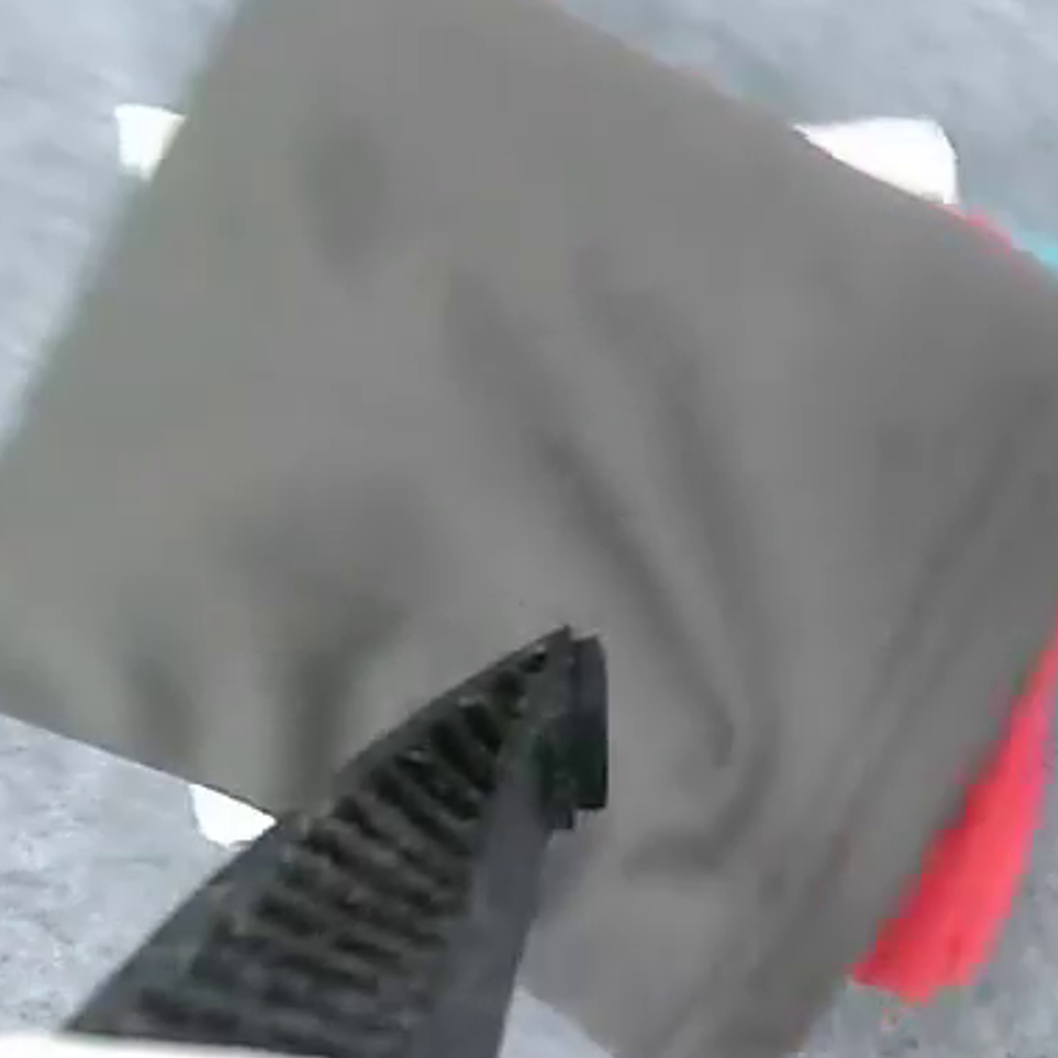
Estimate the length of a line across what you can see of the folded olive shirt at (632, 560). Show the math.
Real span ≈ 16.9 cm
Opposite edges: (98, 260), (984, 757)
Span in pixels = √((984 − 98)² + (757 − 260)²) = 1016 px
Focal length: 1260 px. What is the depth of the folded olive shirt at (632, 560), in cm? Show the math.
Distance = focal length × real span / span in pixels = 1260 × 16.9 / 1016 = 21.0 cm
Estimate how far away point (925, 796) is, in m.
0.211
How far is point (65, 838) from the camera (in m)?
0.269
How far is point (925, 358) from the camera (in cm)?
21.3
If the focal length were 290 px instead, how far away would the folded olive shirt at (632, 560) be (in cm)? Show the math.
Distance = focal length × real span / span in pixels = 290 × 16.9 / 1016 = 4.8 cm
